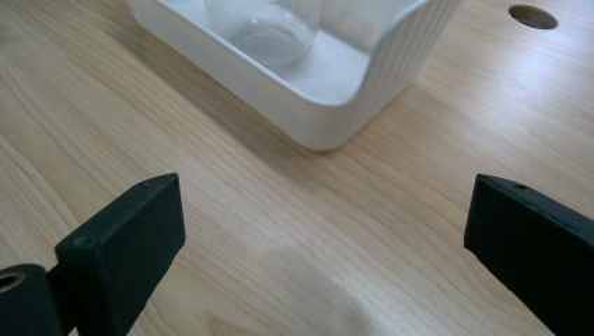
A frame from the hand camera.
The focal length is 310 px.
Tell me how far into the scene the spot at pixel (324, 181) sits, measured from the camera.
184 mm

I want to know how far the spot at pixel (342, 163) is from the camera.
193 mm

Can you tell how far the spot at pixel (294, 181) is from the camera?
183 mm

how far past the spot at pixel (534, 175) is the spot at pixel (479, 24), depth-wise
107 mm

